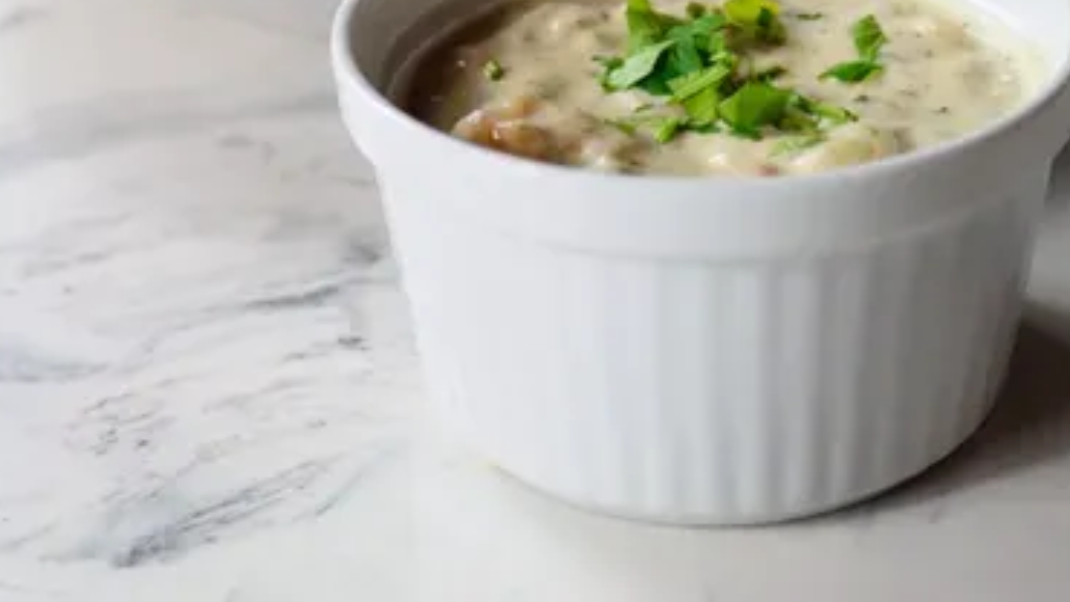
What distance separates the white ramekin from the camera? 46.3cm
